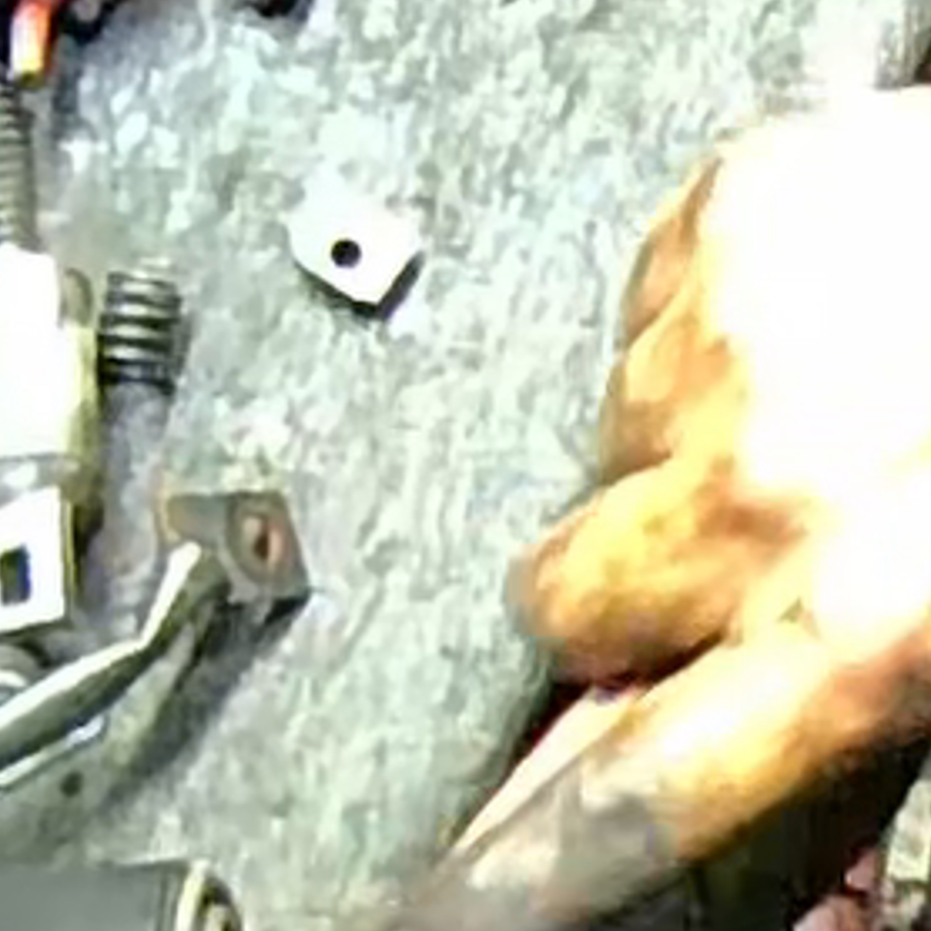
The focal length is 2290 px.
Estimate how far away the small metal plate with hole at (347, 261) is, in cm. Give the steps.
Opposite edges: (287, 252), (424, 252)
Physical size: about 2.4 cm
Apparent size = 424 - 287 = 137 px
Depth = focal length * physical size / apparent size = 2290 * 2.4 / 137 = 40.1 cm
